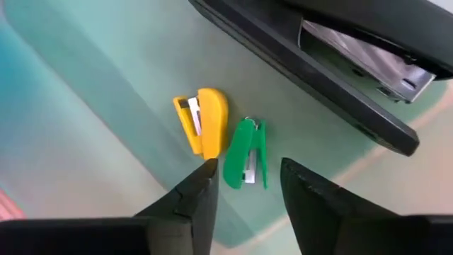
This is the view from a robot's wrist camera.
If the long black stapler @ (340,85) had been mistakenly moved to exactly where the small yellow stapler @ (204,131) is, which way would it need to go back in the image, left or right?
right

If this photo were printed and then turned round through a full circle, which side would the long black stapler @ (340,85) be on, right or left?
right

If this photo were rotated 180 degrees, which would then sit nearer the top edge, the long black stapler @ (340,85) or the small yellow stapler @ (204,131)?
the small yellow stapler

